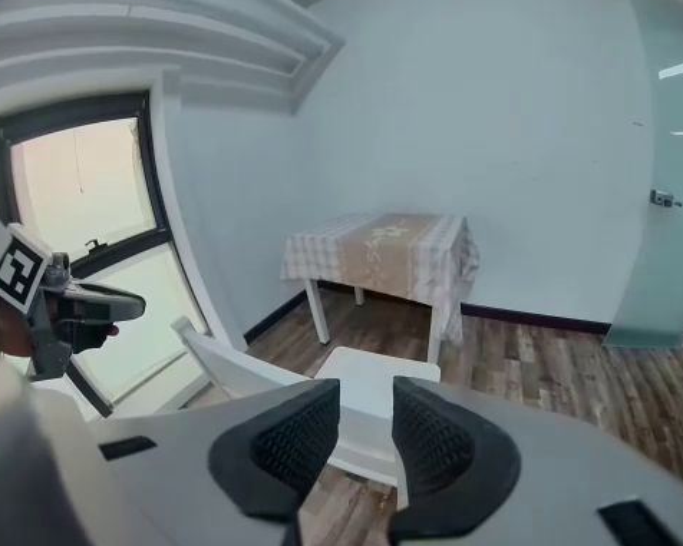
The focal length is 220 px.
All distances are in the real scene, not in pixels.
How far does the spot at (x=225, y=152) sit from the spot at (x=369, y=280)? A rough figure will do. around 116 cm
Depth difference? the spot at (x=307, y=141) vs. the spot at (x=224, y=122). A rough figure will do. around 46 cm
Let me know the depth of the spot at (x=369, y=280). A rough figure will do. around 94 cm
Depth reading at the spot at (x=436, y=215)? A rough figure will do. around 120 cm
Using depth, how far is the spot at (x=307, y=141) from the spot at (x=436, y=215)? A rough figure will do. around 117 cm
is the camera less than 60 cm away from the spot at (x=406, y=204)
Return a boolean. false
